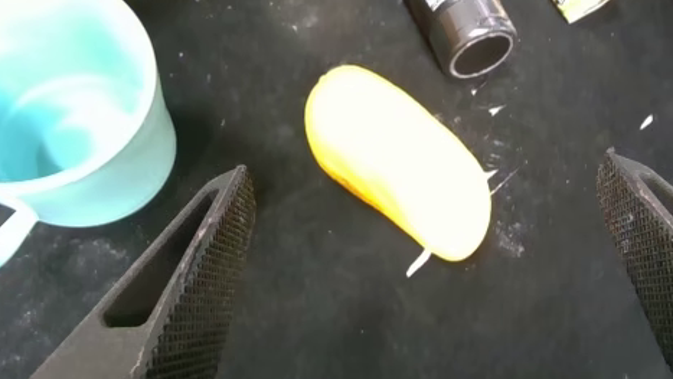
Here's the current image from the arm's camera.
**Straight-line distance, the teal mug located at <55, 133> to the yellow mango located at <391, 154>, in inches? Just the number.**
6.5

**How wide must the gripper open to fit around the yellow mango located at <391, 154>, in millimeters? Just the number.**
55

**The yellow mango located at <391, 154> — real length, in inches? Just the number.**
4.5

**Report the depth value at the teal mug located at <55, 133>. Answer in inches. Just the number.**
8.9

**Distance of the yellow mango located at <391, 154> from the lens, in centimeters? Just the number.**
23.0

